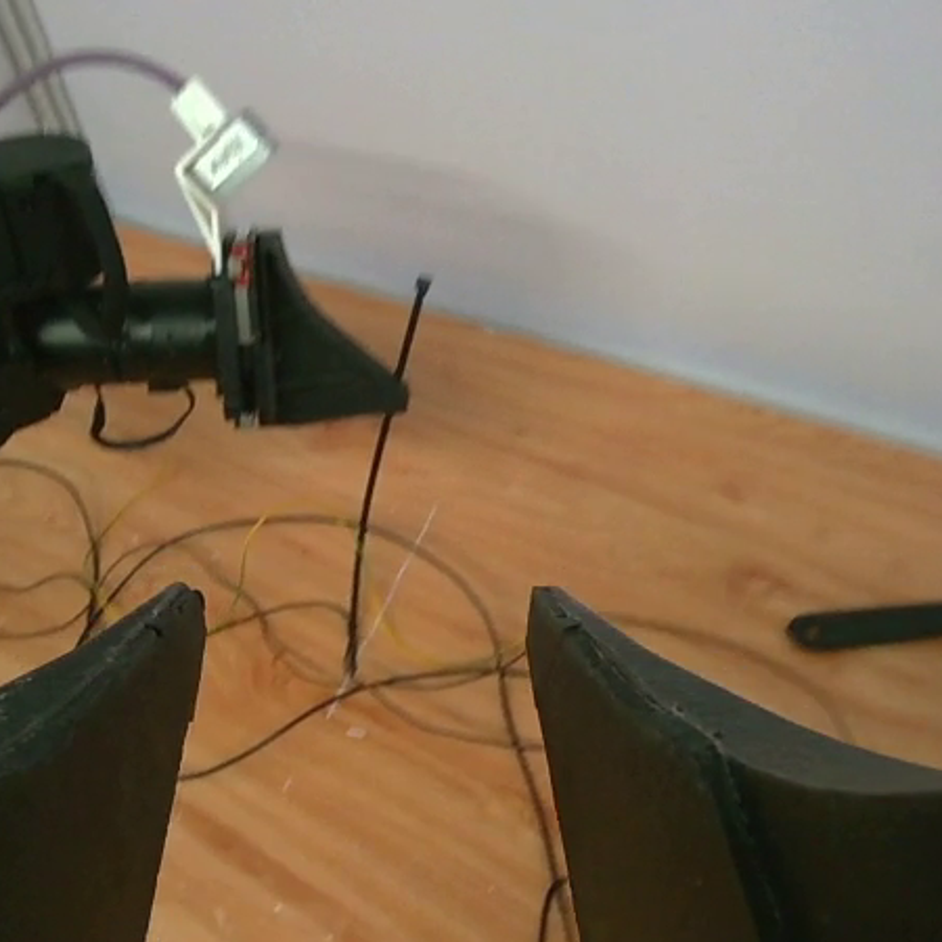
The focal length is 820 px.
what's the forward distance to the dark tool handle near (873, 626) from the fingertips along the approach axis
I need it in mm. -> 155 millimeters or so.
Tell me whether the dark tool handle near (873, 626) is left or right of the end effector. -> Going by the photo, right.
